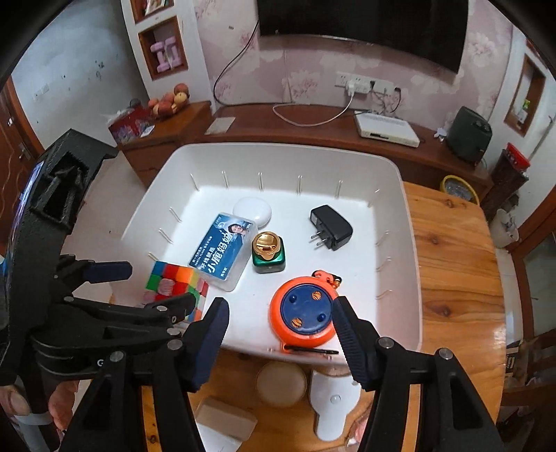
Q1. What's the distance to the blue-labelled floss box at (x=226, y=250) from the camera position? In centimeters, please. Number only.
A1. 24.1

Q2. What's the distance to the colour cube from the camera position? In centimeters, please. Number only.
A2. 20.1

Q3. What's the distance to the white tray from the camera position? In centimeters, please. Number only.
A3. 26.2

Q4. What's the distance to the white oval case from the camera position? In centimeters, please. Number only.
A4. 28.6

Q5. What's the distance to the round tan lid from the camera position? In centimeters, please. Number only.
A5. 18.6

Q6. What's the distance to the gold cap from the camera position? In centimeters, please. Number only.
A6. 23.2

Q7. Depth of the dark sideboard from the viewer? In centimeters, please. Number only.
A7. 91.5

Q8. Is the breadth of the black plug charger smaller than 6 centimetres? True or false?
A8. true

